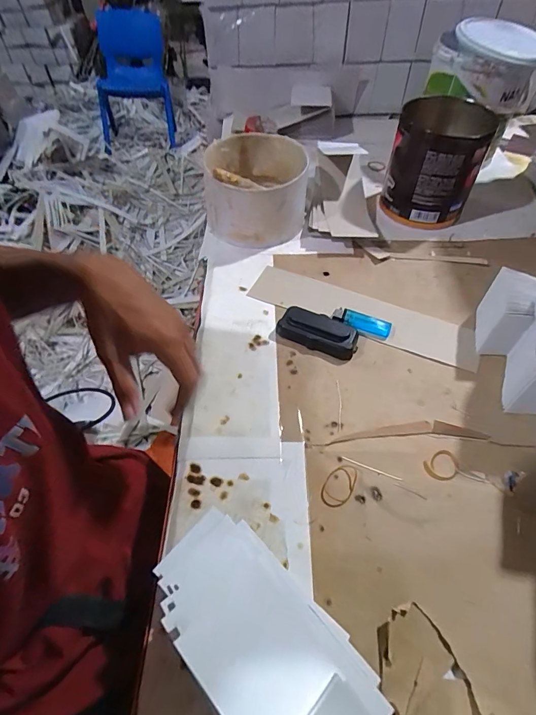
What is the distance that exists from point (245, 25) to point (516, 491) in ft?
3.25

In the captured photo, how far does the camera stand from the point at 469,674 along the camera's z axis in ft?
1.02

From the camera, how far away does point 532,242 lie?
67.4 cm

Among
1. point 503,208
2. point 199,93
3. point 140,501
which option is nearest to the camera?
point 140,501

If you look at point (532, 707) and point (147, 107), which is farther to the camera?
point (147, 107)

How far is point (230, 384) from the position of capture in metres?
0.48

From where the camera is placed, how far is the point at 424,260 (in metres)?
0.63

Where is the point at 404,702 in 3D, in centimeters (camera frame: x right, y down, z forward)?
(10.6, 26.8, 30.0)

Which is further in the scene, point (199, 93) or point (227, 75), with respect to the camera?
point (199, 93)

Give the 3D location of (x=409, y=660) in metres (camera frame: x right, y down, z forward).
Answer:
(0.117, 0.249, 0.317)

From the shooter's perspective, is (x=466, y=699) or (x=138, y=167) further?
(x=138, y=167)

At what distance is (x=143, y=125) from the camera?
2.38 meters

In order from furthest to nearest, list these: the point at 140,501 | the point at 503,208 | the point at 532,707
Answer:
the point at 503,208 > the point at 140,501 > the point at 532,707

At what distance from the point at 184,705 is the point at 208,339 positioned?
0.37m

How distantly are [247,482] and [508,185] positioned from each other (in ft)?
2.63

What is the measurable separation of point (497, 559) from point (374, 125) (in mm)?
954

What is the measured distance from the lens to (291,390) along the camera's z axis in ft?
1.57

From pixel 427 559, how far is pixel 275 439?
186 millimetres

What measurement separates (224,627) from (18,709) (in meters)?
0.22

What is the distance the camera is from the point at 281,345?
1.715ft

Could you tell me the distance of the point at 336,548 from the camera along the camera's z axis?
37.1cm

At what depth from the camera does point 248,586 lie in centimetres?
31.5

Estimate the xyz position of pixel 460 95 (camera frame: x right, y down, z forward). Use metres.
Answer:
(0.332, -0.452, 0.666)
